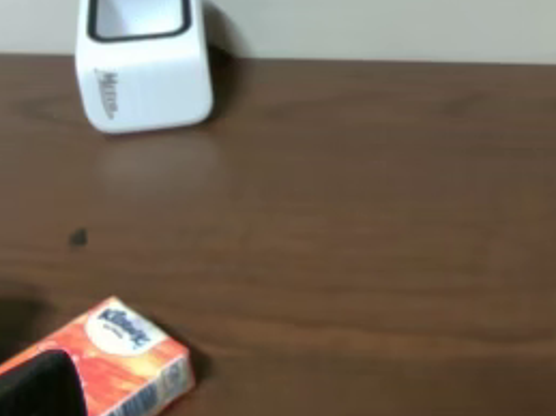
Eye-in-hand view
The spot at pixel (454, 312) is how far from the camera? 33.7 centimeters.
The spot at pixel (86, 318) is how far from the camera? 32.3 centimeters.
The spot at pixel (331, 110) is how far from the camera? 52.9 centimeters.
The spot at pixel (76, 260) is how far from the camera? 41.1 centimeters.
The spot at pixel (153, 110) is how far from the camera? 51.7 centimeters.
